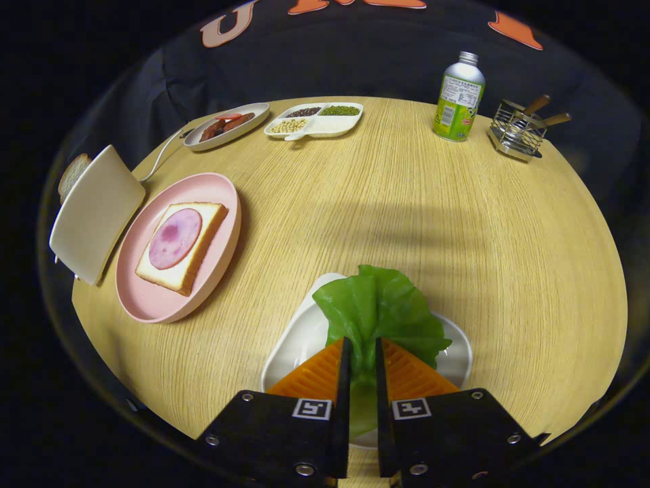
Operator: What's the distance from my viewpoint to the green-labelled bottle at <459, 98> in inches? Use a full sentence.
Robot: The camera sees the green-labelled bottle at <459, 98> at a depth of 8.1 inches.
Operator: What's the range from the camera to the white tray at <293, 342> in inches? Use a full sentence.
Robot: In this image, the depth of the white tray at <293, 342> is roughly 6.5 inches.
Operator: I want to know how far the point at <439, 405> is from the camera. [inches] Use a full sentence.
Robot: The z-distance from the camera to the point at <439, 405> is 2.1 inches.
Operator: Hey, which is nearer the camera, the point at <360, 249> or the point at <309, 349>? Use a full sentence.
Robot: Of the point at <360, 249> and the point at <309, 349>, nearest the camera position is the point at <309, 349>.
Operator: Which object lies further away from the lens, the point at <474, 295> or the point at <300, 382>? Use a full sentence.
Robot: Depth comparison of the point at <474, 295> and the point at <300, 382>: the farther is the point at <474, 295>.
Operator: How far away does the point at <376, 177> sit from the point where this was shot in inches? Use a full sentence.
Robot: The z-distance from the camera to the point at <376, 177> is 10.1 inches.
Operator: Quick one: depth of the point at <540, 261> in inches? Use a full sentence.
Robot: The camera is separated from the point at <540, 261> by 6.4 inches.
